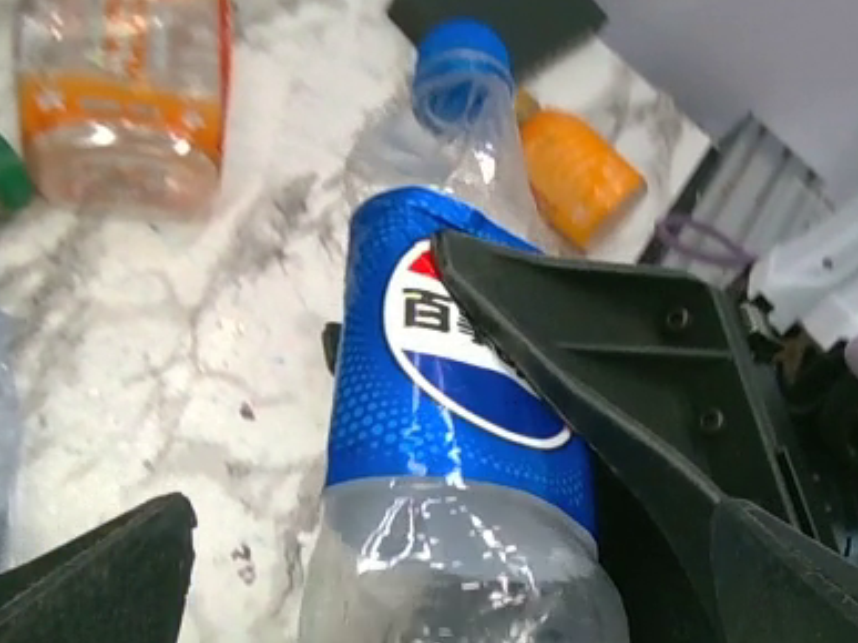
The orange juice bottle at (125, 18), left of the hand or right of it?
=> Left
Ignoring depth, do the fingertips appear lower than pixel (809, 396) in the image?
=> Yep
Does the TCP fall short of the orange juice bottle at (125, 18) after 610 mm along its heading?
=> Nope
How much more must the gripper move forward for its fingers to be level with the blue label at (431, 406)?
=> Approx. 29 mm
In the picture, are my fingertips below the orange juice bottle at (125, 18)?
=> Yep
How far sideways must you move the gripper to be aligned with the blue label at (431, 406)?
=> Left: 5 mm
